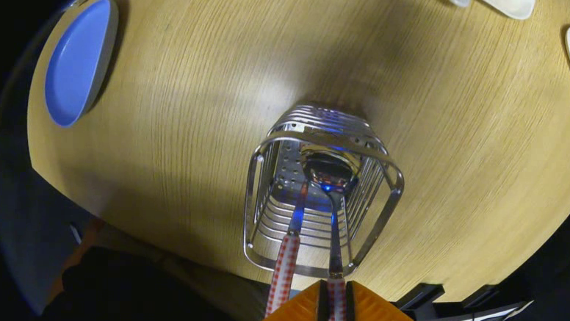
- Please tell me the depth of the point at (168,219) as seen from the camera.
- The scene depth at the point at (168,219) is 28.9 centimeters.
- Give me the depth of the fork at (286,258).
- The camera is separated from the fork at (286,258) by 13.0 centimeters.
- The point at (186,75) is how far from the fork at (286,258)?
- A string stretched from the fork at (286,258) to the point at (186,75) would measure 19.4 centimeters.
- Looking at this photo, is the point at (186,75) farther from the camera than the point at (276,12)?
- Yes
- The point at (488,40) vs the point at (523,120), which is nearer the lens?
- Of the point at (523,120) and the point at (488,40), the one nearer the lens is the point at (488,40).
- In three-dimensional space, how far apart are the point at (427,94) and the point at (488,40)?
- The actual distance between the point at (427,94) and the point at (488,40) is close to 9.3 centimeters.
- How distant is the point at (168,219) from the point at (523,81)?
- The real-world distance between the point at (523,81) and the point at (168,219) is approximately 44.8 centimeters.
